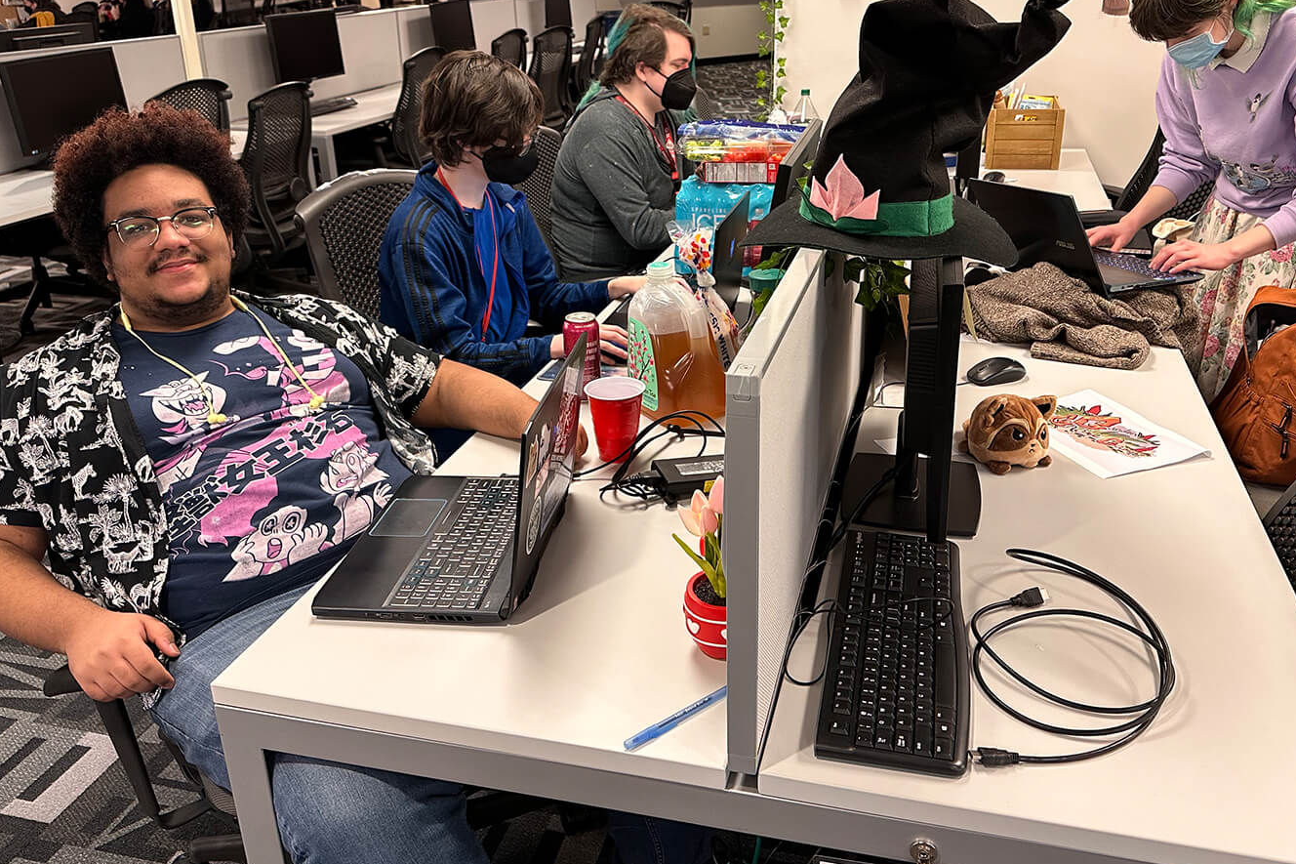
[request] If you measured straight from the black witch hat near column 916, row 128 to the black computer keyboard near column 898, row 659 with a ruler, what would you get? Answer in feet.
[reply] 2.0 ft.
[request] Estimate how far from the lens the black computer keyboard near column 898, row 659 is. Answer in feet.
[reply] 4.6 ft.
